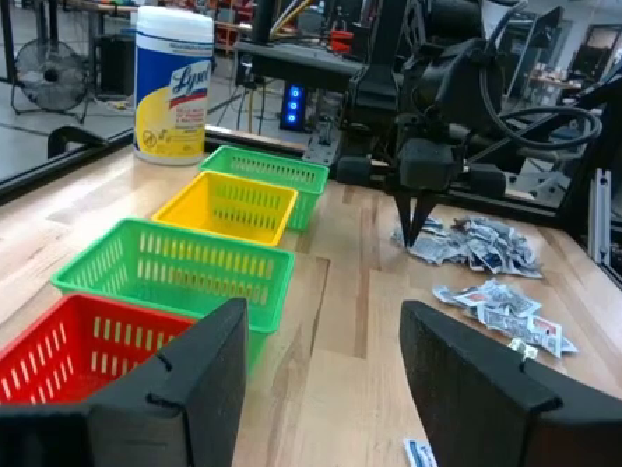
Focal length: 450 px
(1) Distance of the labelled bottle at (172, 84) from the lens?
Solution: That's 0.613 m.
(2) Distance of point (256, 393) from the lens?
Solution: That's 0.280 m.
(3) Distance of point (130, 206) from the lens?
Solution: That's 0.471 m.
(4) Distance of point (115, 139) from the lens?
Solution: That's 0.603 m.
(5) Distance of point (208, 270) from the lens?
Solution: That's 0.364 m.
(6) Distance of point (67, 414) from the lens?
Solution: That's 0.034 m.
